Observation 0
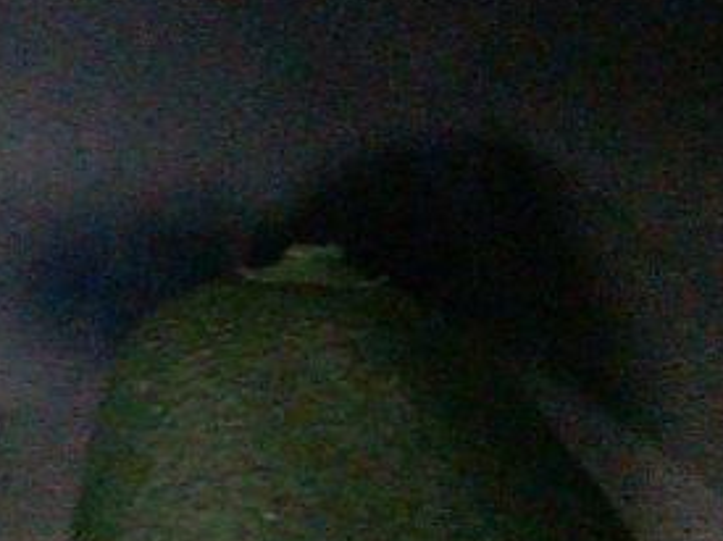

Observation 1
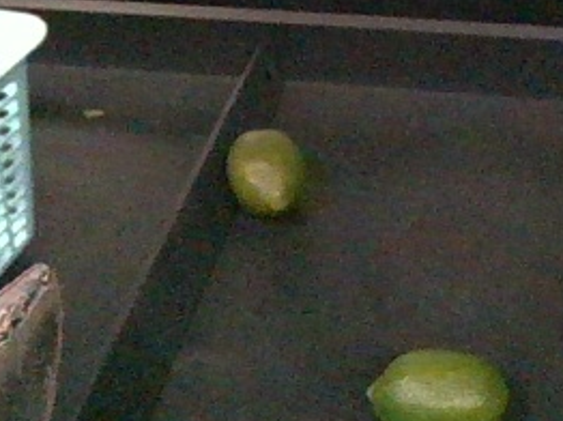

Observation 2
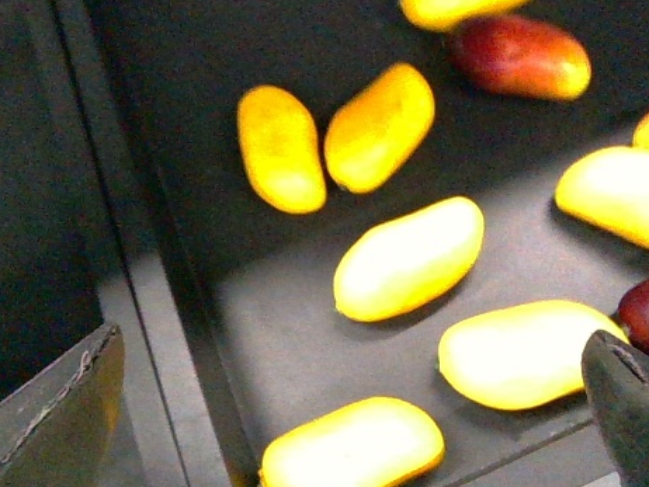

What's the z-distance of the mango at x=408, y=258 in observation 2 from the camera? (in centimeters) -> That's 39.0 centimetres.
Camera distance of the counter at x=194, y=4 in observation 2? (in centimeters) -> It's 58.1 centimetres away.
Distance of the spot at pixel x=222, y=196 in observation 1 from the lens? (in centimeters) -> 71.2 centimetres from the camera.
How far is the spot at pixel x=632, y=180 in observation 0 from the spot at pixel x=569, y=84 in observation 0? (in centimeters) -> It comes to 1.1 centimetres.
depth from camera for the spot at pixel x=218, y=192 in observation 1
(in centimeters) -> Somewhere near 70.7 centimetres.
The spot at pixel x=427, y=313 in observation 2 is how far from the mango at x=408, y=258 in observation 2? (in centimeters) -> Straight line: 5.1 centimetres.
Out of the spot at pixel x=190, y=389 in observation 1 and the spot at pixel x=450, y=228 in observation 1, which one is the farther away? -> The farther one is the spot at pixel x=450, y=228 in observation 1.
